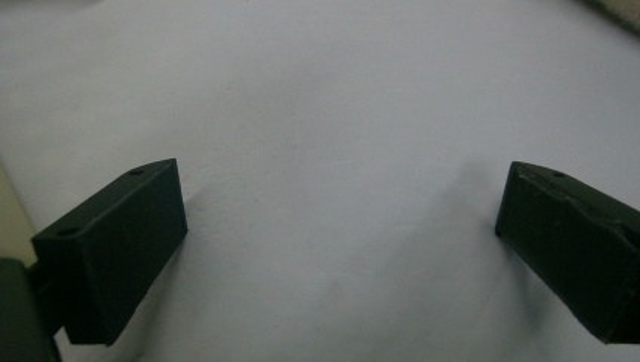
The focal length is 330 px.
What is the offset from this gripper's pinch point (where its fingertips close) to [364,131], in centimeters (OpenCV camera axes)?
(0.5, -1.9, 0.1)

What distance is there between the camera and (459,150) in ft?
0.363

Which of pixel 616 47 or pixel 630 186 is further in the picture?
pixel 616 47

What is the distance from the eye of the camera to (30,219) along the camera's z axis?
97 millimetres

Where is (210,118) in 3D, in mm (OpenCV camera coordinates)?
(-38, -22, 113)

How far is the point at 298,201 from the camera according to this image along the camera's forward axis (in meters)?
0.102

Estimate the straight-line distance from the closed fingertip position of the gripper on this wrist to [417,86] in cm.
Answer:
4.7

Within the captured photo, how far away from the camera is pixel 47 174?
4.08 inches

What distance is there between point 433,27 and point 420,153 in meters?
0.061

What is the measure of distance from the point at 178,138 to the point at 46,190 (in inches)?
1.68

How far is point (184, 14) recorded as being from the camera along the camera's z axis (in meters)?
0.134

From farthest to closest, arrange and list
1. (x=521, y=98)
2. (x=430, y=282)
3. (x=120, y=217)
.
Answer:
(x=521, y=98), (x=430, y=282), (x=120, y=217)

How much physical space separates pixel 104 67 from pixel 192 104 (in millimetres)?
39

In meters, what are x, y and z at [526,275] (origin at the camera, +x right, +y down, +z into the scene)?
(0.059, 0.027, 0.094)

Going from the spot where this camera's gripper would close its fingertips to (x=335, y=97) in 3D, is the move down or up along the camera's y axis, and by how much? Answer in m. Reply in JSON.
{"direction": "up", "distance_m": 0.032}

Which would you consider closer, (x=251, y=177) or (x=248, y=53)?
(x=251, y=177)

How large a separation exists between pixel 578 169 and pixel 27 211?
17.6 cm

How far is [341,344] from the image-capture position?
86mm

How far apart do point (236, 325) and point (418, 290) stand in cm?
5.1

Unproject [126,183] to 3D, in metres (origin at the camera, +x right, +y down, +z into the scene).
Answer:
(-0.043, 0.000, 0.071)

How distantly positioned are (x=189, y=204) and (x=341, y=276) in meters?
0.051

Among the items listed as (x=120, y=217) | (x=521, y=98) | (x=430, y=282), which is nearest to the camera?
(x=120, y=217)

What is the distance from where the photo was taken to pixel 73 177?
4.07 inches

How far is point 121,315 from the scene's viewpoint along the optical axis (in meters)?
0.062

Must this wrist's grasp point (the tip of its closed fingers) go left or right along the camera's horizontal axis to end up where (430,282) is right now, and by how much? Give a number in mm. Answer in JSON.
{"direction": "right", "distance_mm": 22}

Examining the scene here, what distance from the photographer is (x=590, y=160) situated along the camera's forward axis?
0.110m

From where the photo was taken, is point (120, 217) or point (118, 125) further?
point (118, 125)
